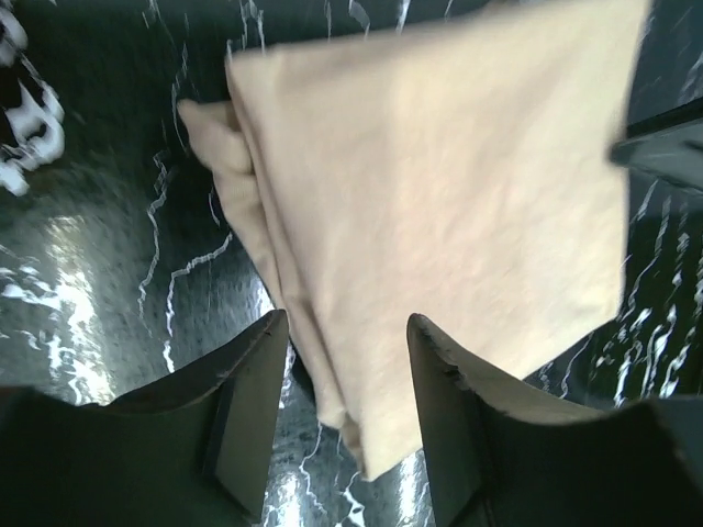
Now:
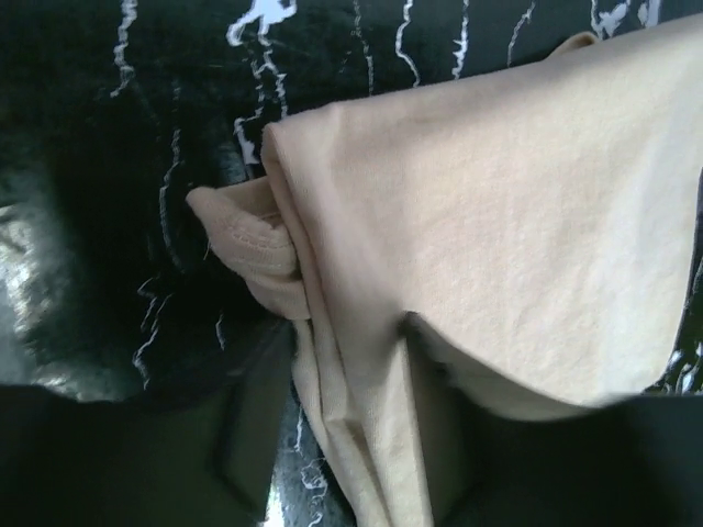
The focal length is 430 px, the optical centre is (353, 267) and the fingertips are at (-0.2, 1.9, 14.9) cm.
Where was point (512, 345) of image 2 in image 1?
[443, 251]
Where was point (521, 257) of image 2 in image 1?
[444, 174]
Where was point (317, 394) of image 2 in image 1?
[275, 270]
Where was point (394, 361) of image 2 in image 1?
[332, 241]
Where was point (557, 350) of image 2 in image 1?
[486, 260]
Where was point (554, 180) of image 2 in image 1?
[468, 111]
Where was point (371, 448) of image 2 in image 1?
[316, 314]
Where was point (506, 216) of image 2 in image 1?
[428, 139]
